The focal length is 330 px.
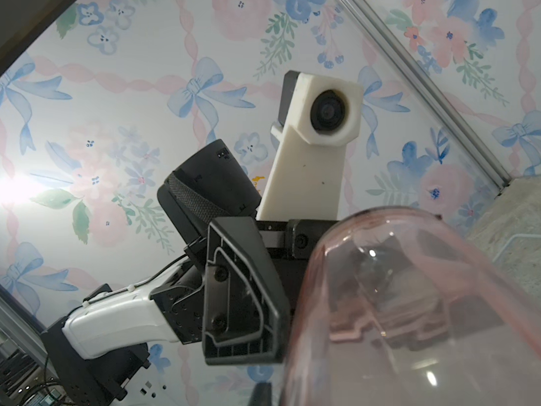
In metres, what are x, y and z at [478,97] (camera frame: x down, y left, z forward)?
(-0.212, -0.450, 0.706)

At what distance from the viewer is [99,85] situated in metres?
0.734

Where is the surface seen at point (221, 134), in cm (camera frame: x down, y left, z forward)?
(-14.2, 11.0, 75.8)

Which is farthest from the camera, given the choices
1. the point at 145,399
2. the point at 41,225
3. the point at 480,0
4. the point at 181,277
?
the point at 41,225

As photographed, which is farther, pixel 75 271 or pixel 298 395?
pixel 75 271

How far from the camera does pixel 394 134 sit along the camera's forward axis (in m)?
0.809

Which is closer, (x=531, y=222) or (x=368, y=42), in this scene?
(x=531, y=222)

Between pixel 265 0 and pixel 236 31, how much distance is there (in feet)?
0.332

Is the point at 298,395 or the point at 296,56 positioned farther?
the point at 296,56

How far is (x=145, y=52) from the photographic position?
745mm

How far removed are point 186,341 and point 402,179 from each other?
0.670 m

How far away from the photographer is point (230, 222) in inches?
6.09

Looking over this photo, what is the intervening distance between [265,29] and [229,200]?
2.123ft

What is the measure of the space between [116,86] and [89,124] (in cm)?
9.6

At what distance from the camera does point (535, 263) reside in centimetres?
51.6

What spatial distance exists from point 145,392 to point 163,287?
0.217 metres

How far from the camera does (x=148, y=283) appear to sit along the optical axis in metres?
0.365

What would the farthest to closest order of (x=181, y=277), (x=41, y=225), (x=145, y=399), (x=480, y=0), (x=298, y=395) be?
(x=41, y=225) > (x=480, y=0) > (x=145, y=399) > (x=181, y=277) > (x=298, y=395)

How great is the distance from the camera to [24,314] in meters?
0.726

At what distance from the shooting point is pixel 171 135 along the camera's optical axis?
0.747 meters

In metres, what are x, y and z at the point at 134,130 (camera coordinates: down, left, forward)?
(-0.146, 0.296, 0.741)

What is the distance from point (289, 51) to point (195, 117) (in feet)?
0.874

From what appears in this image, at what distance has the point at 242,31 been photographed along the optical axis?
30.55 inches
